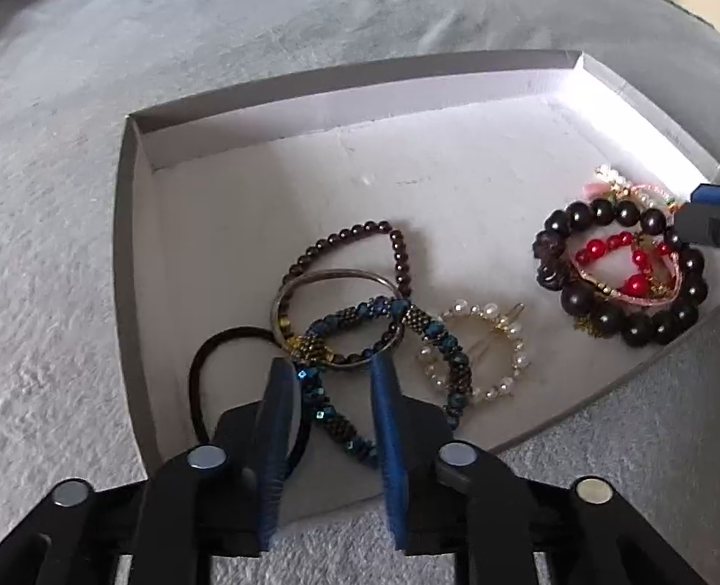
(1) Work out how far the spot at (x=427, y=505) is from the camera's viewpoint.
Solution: 2.9 inches.
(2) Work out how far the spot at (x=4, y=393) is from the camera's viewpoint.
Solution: 5.3 inches.
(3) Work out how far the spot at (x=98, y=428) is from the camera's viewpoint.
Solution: 5.3 inches.
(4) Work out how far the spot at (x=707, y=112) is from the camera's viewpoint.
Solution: 12.5 inches.
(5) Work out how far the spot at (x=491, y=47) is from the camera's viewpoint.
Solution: 13.6 inches.
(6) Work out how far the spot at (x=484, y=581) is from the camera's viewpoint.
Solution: 2.1 inches.
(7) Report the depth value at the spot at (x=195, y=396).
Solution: 5.6 inches.
